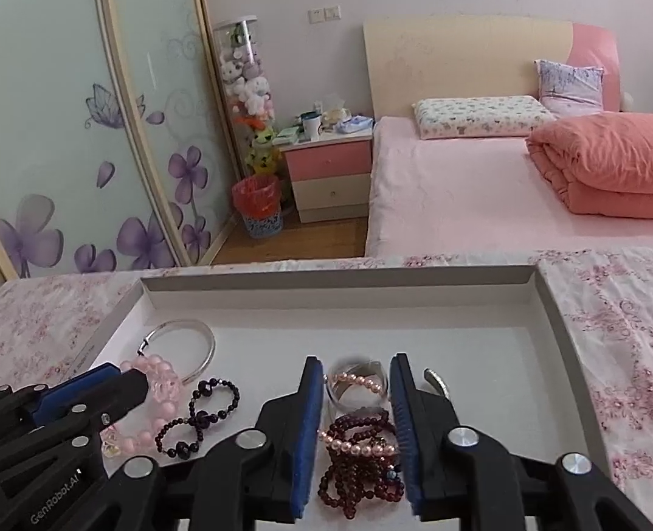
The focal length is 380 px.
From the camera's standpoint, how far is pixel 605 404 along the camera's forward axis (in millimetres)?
160

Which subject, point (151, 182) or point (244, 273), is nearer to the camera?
point (244, 273)

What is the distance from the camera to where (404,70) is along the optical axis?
176.7cm

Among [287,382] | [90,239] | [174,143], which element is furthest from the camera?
[174,143]

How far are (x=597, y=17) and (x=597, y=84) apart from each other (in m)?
0.47

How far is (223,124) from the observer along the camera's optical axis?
2.09 m

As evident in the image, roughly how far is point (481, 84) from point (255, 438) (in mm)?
2105

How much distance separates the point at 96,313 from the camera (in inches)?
13.44

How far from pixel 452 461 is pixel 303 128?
6.527 ft

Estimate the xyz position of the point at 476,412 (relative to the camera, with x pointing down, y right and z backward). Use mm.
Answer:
(81, 81, -183)

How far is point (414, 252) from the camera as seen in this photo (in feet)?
2.86

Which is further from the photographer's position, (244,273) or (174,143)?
(174,143)

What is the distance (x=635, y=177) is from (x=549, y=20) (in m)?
1.37

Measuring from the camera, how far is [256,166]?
205.3 cm

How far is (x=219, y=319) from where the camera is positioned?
0.947 feet

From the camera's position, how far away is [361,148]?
1770 mm

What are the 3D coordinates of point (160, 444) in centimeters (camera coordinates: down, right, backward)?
(10.5, -10.1, -19.0)
